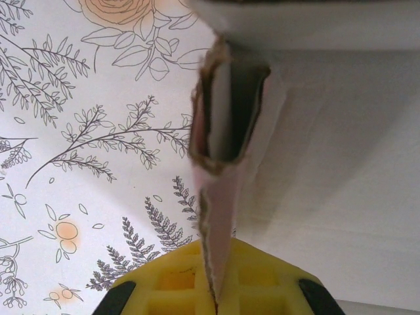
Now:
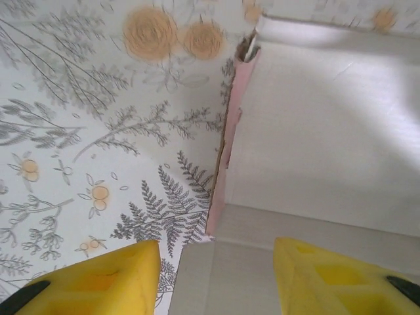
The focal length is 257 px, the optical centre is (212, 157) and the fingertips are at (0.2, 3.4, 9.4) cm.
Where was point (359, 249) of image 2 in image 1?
out of view
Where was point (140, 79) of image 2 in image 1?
[107, 58]
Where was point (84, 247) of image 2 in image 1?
[55, 296]
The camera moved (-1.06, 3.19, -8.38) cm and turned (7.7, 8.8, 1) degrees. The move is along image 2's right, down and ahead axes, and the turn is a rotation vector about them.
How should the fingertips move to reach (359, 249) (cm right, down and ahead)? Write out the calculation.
In image 1: out of view, so can't triangulate
Depth by eye ≈ 19.8 cm
Right of the camera ≈ 11.5 cm
Down from the camera ≈ 7.2 cm
From the fingertips = (right, down, depth) - fingertips = (11.5, 7.2, 19.8) - (0.2, 3.4, 9.4) = (11.3, 3.8, 10.4) cm
Would closing now pinch that exact spot? no
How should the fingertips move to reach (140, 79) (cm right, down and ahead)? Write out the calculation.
In image 1: (107, 58)
Lens distortion: small
Corrected for the turn = (107, 58) rotated by (-7.7, -8.8, -1) degrees = (62, 92)
Parallax in x = 62 - 140 = -78 px
Pixels from centre = 62 - 212 = -150 px
Depth = (focal length · move right - pixels from centre · move ahead) / parallax = (257 · (-1.06) - (-150) · (-8.38)) / (-78) = (-272.42 - 1257) / (-78) = -1529.42 / (-78) = 19.6 cm
Right of the camera ≈ -5.5 cm
Down from the camera ≈ -6.1 cm
From the fingertips = (right, down, depth) - fingertips = (-5.5, -6.1, 19.6) - (0.2, 3.4, 9.4) = (-5.7, -9.5, 10.2) cm
Would closing now pinch that exact spot? no
